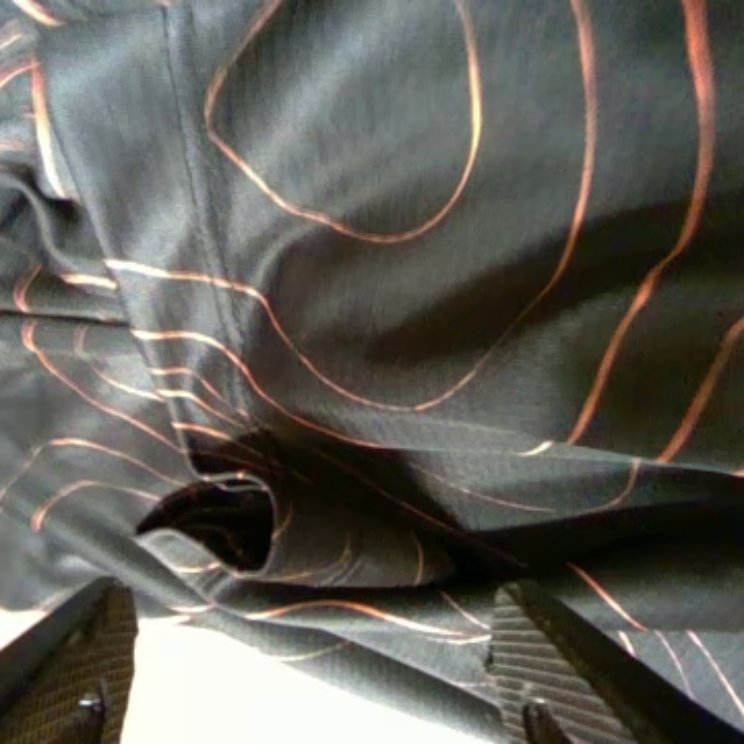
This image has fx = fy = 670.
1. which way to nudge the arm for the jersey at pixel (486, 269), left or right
right
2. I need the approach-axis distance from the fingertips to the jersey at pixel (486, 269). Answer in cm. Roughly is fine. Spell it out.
three centimetres
